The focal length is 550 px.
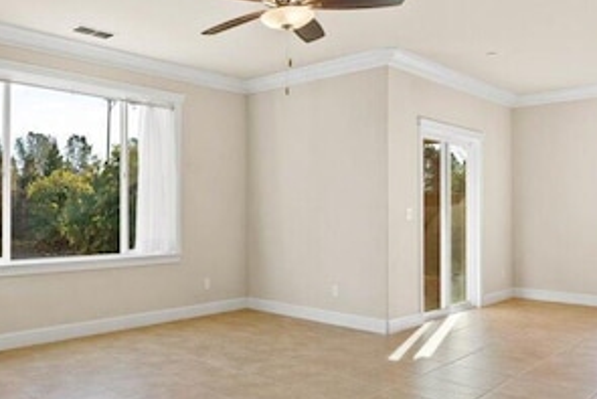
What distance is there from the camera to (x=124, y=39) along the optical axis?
4.82 meters

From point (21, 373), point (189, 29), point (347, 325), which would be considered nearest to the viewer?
point (21, 373)

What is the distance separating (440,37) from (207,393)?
3.74 metres

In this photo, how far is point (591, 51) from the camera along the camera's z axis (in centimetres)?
610

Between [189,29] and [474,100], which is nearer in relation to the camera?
[189,29]

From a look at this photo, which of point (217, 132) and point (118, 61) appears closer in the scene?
point (118, 61)

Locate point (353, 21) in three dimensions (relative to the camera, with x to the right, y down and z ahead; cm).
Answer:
(39, -145, 473)

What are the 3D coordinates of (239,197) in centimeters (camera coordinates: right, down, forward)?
(-76, -1, 668)

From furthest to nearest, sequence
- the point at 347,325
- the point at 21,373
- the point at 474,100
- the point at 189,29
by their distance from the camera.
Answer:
the point at 474,100 > the point at 347,325 > the point at 189,29 > the point at 21,373

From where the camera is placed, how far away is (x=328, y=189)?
6.06m

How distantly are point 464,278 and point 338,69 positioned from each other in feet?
10.4

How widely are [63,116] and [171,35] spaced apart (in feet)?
4.19

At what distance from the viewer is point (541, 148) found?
8113mm

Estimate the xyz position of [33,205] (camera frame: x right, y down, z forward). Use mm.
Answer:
(-2431, 56, 4651)

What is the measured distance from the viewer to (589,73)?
7041mm

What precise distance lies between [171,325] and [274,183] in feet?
6.73

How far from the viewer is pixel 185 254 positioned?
595cm

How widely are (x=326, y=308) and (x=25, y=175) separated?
3.38 meters

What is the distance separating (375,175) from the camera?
18.7ft

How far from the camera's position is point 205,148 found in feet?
20.5

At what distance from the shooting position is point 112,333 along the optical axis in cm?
507

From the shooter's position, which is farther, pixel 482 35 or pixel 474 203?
pixel 474 203

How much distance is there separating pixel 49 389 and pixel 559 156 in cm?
698
